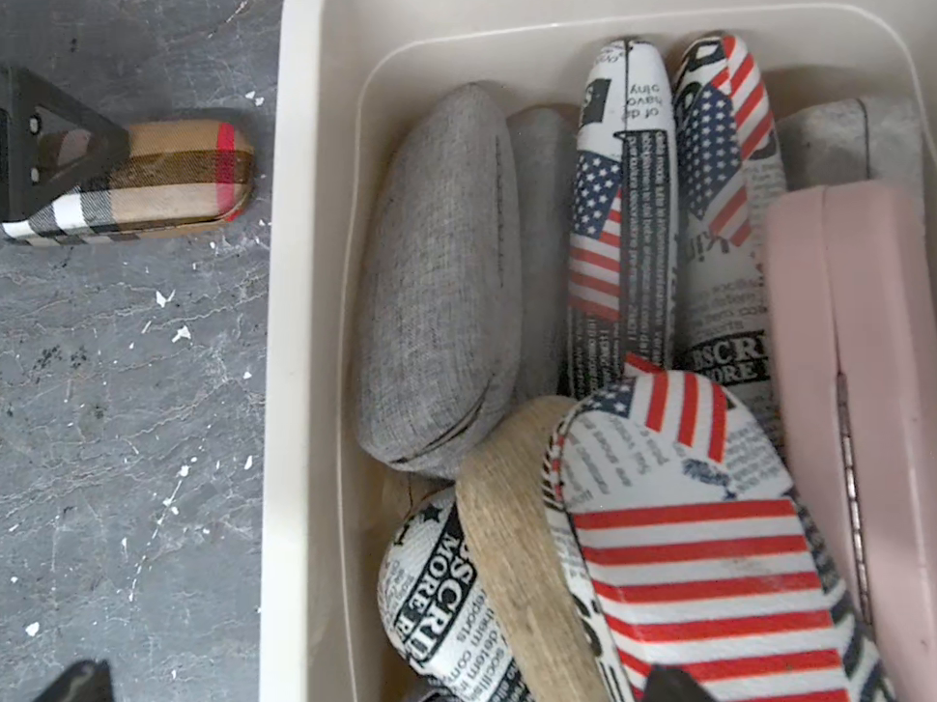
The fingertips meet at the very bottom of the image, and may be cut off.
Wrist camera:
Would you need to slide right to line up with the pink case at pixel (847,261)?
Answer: Yes
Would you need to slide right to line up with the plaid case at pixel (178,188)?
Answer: No
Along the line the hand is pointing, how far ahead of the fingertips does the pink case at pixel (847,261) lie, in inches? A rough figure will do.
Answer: Around 4 in
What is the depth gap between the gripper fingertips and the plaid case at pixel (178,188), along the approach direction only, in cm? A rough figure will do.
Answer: Around 28 cm
